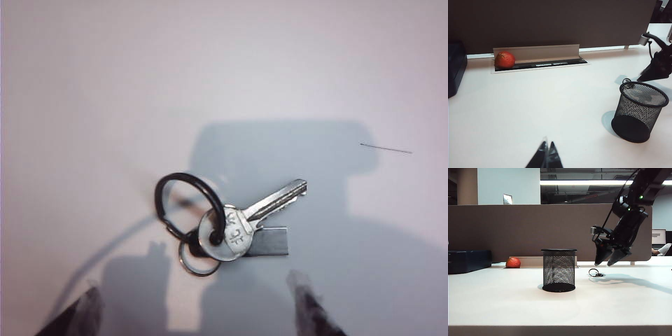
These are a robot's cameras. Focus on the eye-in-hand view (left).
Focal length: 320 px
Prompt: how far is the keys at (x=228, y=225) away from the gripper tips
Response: The gap is 4.4 centimeters.

